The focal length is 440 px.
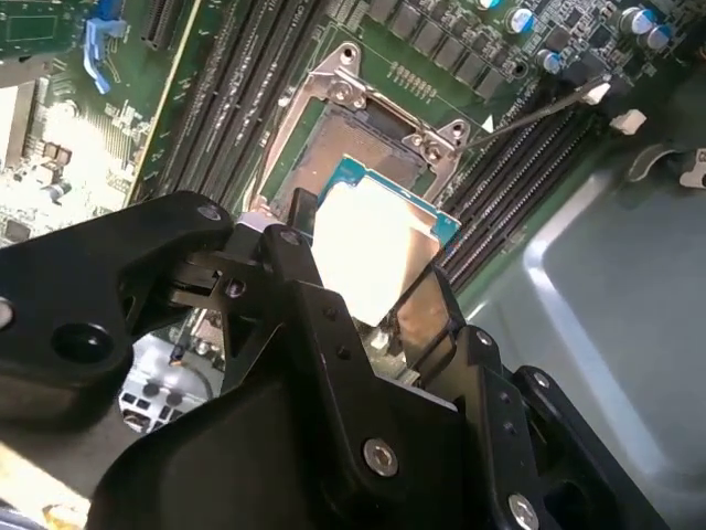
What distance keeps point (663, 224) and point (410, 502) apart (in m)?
0.146

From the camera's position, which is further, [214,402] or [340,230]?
[340,230]

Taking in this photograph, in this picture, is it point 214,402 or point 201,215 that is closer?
point 214,402

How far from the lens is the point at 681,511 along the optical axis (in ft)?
0.354

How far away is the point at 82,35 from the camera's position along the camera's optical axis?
15.9 cm

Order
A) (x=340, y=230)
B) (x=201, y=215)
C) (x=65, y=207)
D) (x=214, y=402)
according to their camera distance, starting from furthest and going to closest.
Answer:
(x=65, y=207) > (x=340, y=230) > (x=201, y=215) > (x=214, y=402)

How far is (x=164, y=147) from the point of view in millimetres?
183

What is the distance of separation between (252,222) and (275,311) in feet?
0.110

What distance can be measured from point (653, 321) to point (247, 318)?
129mm

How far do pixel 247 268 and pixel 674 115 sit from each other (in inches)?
6.90

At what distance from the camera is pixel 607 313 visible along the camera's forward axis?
0.522ft

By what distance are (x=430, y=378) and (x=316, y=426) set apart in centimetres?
6.2

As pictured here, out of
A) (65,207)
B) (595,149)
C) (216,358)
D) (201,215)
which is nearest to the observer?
(201,215)

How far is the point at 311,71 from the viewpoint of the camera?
0.176m

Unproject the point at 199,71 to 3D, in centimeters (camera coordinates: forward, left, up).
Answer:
(17.2, 6.1, 7.7)

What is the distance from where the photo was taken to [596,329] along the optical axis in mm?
160

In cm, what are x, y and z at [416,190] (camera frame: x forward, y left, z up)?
(20.2, -3.0, 3.4)

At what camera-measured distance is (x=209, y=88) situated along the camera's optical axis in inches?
7.04

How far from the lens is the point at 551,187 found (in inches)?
7.80

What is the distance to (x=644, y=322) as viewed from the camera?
0.472 ft

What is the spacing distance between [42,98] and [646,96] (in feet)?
0.837

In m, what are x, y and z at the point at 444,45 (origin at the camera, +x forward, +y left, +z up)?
(0.165, -0.035, 0.083)

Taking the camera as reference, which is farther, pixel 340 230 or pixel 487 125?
pixel 487 125
